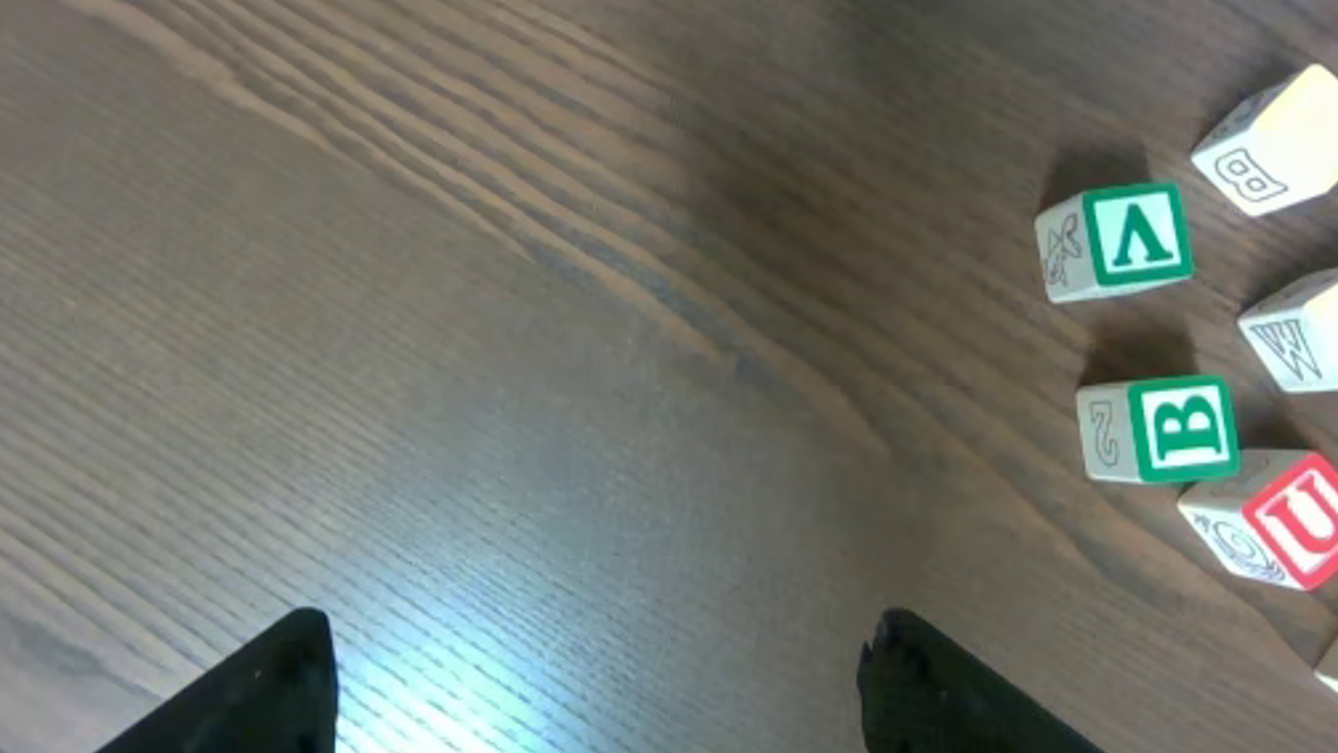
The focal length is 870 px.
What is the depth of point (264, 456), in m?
0.294
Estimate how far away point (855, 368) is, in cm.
28.9
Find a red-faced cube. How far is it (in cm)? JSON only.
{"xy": [1286, 525], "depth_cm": 25.0}
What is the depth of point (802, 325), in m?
0.291
